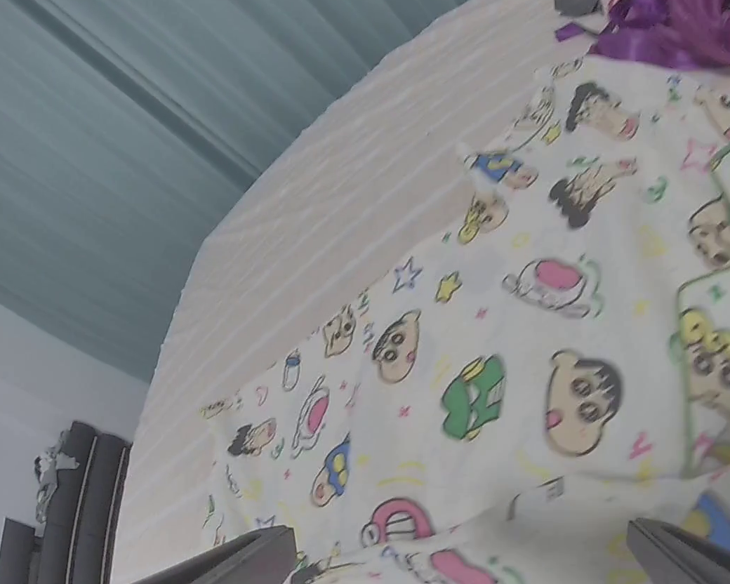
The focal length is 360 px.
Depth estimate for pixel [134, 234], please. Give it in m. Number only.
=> 1.653
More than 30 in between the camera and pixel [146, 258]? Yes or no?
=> Yes
